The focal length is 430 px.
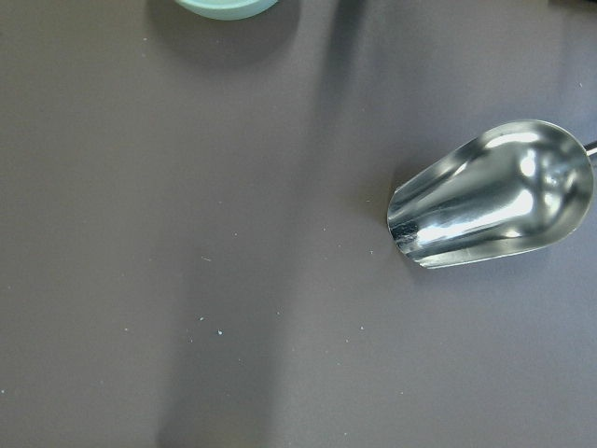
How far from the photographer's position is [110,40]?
37.5cm

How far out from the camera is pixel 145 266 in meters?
0.363

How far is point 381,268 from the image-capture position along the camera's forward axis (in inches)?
13.95

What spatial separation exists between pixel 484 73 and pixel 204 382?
1.134ft

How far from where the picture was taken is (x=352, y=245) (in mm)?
356

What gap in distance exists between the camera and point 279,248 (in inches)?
14.12

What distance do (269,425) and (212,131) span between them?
248mm

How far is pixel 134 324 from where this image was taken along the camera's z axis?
361 millimetres

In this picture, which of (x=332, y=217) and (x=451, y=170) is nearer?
(x=451, y=170)

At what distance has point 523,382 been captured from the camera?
13.58 inches

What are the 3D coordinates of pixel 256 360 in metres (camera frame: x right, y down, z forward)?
(-0.035, 0.114, 0.355)

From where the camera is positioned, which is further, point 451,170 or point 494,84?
point 494,84

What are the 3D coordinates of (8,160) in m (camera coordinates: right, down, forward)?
(-0.252, -0.054, 0.373)

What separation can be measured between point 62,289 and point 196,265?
0.117 m

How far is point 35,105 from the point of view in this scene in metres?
0.374

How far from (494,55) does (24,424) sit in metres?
0.501

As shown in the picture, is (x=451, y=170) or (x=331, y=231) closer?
(x=451, y=170)

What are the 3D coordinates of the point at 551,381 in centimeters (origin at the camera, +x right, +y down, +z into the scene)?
(20.2, 12.7, 34.4)

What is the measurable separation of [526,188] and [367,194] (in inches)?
4.67

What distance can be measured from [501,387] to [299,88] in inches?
11.62

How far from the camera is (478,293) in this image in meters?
0.350
